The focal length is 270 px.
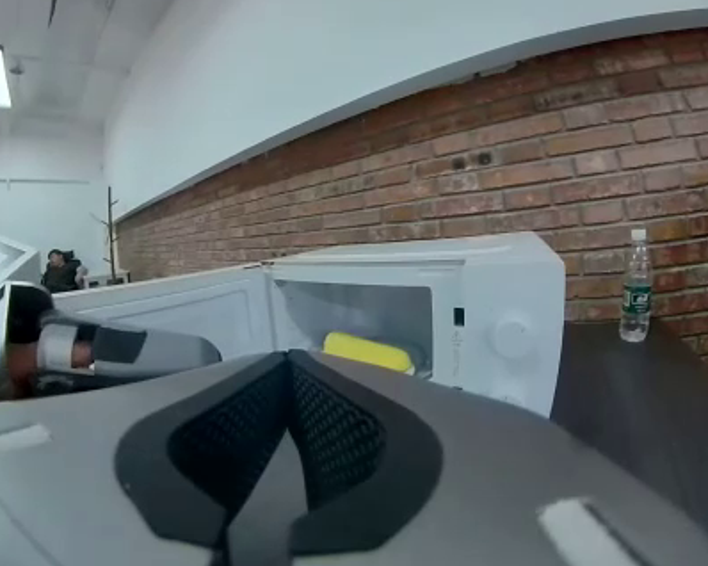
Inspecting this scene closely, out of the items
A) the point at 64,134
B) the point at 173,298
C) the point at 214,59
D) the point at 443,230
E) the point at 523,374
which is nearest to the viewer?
the point at 523,374

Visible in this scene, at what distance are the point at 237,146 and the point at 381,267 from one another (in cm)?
96.2

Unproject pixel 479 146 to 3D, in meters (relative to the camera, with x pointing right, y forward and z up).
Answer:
(0.362, 0.669, 0.354)

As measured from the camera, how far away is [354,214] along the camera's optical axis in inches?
35.78

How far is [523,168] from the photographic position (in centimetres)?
63.2

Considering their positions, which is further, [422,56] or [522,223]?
[522,223]

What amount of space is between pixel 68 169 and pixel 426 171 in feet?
14.911

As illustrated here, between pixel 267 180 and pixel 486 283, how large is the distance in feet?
3.468

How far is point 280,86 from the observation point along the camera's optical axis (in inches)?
30.65

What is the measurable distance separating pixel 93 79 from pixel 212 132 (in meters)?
2.772

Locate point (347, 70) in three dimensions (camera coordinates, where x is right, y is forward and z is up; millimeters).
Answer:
(8, 646, 624)

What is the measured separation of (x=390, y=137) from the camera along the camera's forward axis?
780 millimetres

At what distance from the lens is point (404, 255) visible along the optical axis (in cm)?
38.0

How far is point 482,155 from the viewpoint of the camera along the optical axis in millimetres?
673

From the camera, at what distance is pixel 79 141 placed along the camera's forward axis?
223.5 cm

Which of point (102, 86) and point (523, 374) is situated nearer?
point (523, 374)

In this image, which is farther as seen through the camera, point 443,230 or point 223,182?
point 223,182

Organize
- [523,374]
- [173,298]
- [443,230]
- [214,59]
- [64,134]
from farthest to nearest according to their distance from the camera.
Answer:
1. [64,134]
2. [214,59]
3. [443,230]
4. [173,298]
5. [523,374]

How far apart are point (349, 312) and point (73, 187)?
4.365m

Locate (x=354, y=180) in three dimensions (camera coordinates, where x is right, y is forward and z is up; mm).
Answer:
(11, 878, 346)

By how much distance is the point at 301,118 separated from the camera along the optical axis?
0.770 meters

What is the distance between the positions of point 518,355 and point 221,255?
4.778 ft

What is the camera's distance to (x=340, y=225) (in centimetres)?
94.8
